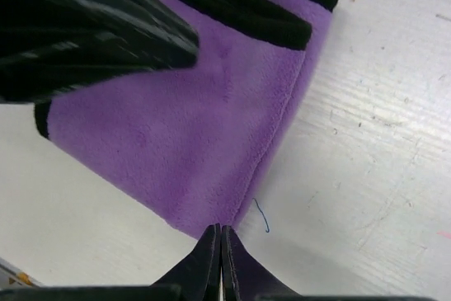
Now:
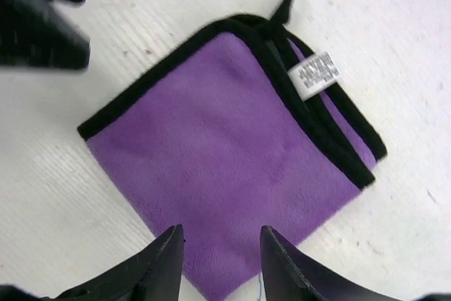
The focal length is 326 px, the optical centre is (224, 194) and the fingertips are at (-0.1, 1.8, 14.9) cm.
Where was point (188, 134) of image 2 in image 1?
[123, 94]
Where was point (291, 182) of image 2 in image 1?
[238, 89]
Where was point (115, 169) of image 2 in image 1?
[81, 156]
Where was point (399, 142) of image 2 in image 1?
out of view
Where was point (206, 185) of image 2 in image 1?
[162, 135]
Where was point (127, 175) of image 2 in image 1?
[92, 158]
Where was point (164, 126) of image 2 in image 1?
[98, 96]
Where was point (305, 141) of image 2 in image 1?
[236, 36]
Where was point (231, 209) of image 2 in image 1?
[195, 147]
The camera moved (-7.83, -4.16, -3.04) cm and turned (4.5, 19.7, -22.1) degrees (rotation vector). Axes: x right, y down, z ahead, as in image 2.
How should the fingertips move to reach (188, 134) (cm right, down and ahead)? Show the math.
Same point in image 1: (123, 94)
Lens distortion: small
Without the rotation = (123, 94) rotated by (-4.5, -19.7, 22.1) degrees = (38, 50)
Disparity in x = 38 - 188 = -150 px
Pixels from centre = 38 - 224 = -186 px
Depth = (focal length * move right - pixels from centre * move ahead) / disparity = (326 * (-7.83) - (-186) * (-3.04)) / (-150) = (-2552.58 - 565.44) / (-150) = -3118.02 / (-150) = 20.8 cm
Right of the camera = (x - centre x) * depth / focal length = (188 - 224) * 20.8 / 326 = -2.3 cm
Down from the camera = (y - centre y) * depth / focal length = (134 - 194) * 20.8 / 326 = -3.8 cm
Offset = (right, down, depth) - fingertips = (-2.3, -3.8, 20.8) - (-0.1, 1.8, 14.9) = (-2.2, -5.6, 5.9) cm
Between the fingers? no
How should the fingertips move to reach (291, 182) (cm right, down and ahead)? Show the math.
Same point in image 1: (238, 89)
Lens distortion: small
Without the rotation = (238, 89) rotated by (-4.5, -19.7, 22.1) degrees = (161, 105)
Disparity in x = 161 - 291 = -130 px
Pixels from centre = 161 - 224 = -63 px
Depth = (focal length * move right - pixels from centre * move ahead) / disparity = (326 * (-7.83) - (-63) * (-3.04)) / (-130) = (-2552.58 - 191.52) / (-130) = -2744.1 / (-130) = 21.1 cm
Right of the camera = (x - centre x) * depth / focal length = (291 - 224) * 21.1 / 326 = 4.3 cm
Down from the camera = (y - centre y) * depth / focal length = (182 - 194) * 21.1 / 326 = -0.8 cm
Offset = (right, down, depth) - fingertips = (4.3, -0.8, 21.1) - (-0.1, 1.8, 14.9) = (4.4, -2.6, 6.2) cm
Between the fingers? no
